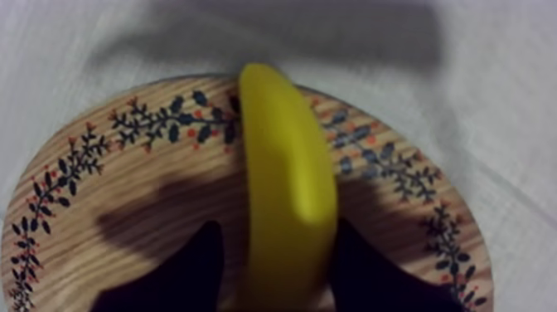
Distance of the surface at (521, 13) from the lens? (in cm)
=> 13.4
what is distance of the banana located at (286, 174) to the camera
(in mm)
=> 100
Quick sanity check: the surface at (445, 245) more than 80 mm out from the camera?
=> yes
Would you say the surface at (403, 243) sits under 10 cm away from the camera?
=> no
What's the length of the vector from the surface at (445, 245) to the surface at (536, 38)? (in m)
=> 0.130
